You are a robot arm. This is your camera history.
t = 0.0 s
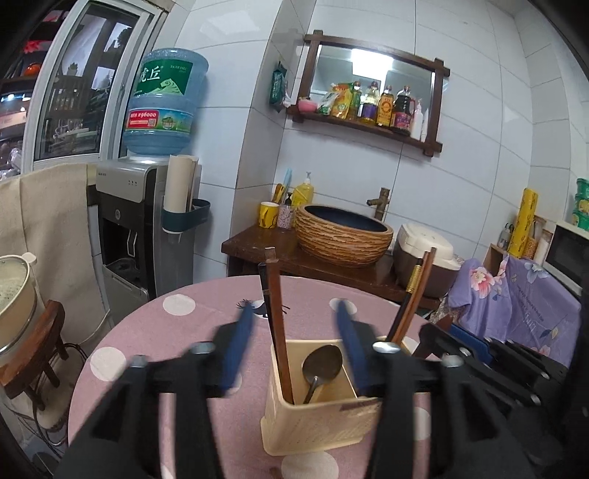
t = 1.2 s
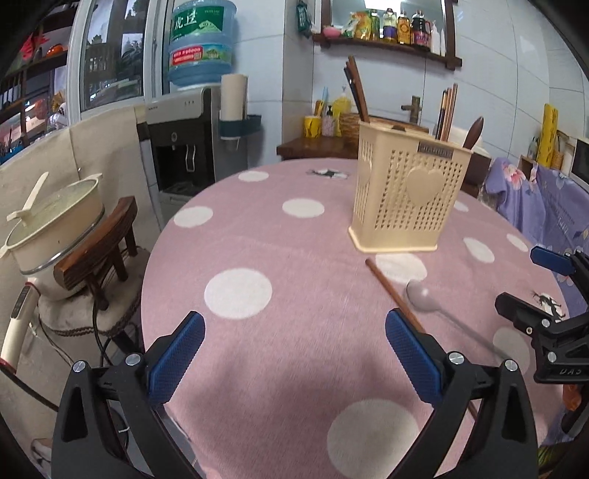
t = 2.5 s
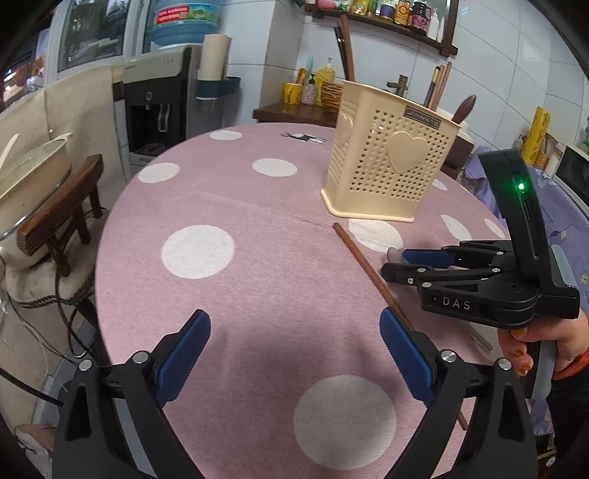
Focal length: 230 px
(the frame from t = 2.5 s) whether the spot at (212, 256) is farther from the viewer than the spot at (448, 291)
Yes
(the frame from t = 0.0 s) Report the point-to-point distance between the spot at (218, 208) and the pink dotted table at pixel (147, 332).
56.5 cm
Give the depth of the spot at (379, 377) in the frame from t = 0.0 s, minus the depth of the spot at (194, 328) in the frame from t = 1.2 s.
-2.5 cm
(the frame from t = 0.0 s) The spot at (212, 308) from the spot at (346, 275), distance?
43.2 cm
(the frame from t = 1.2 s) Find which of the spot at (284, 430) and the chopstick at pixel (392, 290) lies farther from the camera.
The chopstick at pixel (392, 290)
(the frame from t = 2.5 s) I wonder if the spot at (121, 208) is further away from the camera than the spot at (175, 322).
Yes
